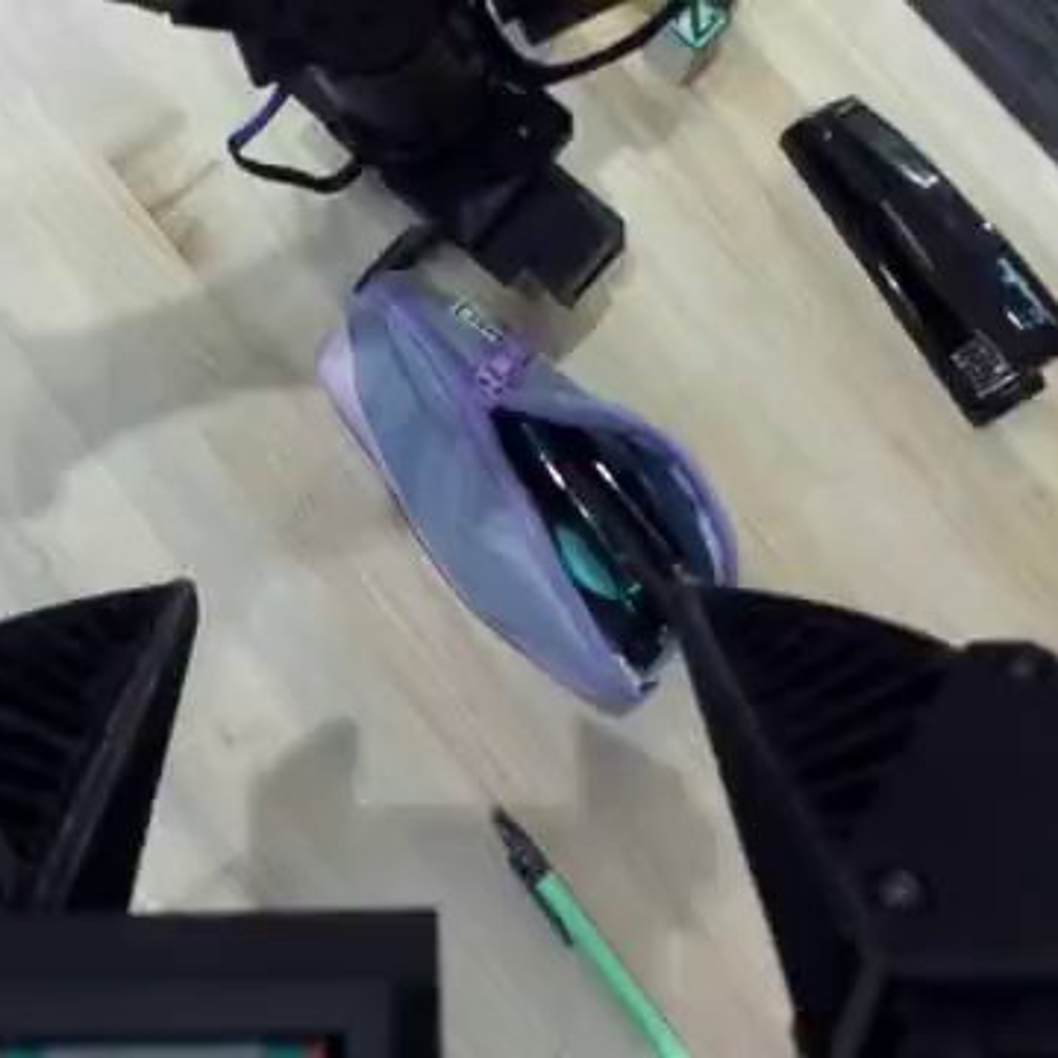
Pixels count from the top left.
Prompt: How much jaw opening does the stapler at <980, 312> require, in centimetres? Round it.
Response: 6 cm

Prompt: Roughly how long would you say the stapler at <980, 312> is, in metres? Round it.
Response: 0.18 m

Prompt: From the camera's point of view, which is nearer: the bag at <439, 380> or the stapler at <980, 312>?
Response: The bag

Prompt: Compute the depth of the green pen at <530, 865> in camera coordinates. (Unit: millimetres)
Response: 480 mm

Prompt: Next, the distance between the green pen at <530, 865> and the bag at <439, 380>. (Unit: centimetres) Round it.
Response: 22 cm

